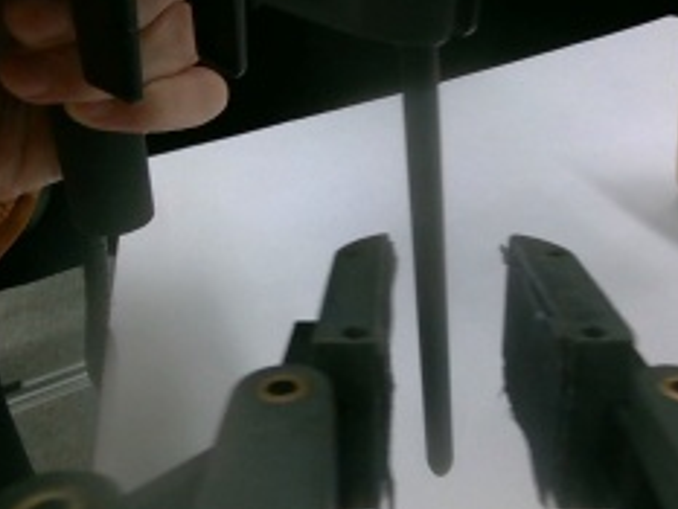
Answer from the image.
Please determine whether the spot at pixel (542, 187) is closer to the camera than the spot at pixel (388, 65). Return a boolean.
True

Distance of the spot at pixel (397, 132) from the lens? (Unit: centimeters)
I'd say 46.4cm.

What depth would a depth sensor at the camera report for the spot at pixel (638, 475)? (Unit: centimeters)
The depth is 6.5cm.

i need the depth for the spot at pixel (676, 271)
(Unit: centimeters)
The depth is 27.5cm.

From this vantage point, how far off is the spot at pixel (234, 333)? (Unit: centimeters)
Somewhere near 31.1cm.

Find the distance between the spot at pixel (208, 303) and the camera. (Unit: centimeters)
33.6cm.

